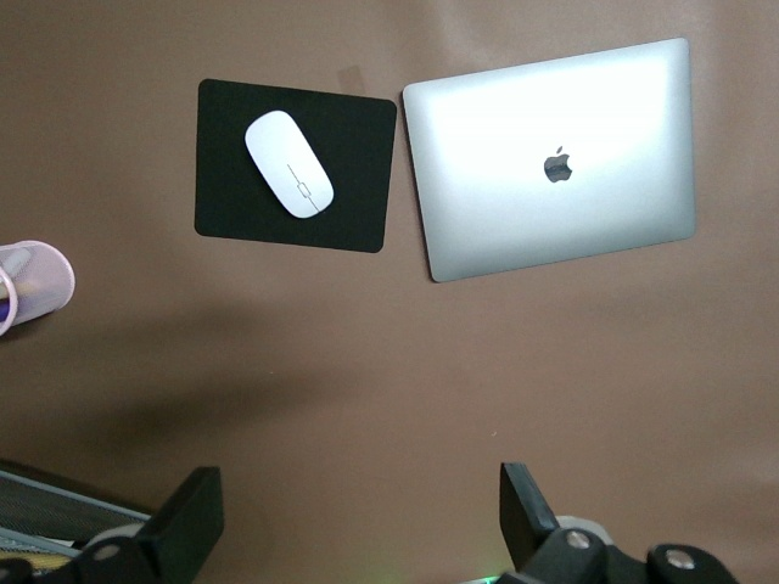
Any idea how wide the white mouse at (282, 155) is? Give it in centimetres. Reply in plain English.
roughly 5.5 centimeters

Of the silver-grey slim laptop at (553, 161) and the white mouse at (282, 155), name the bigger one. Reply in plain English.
It's the silver-grey slim laptop.

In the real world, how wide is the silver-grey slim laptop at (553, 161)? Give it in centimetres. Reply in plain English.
Looks like 20.8 centimeters.

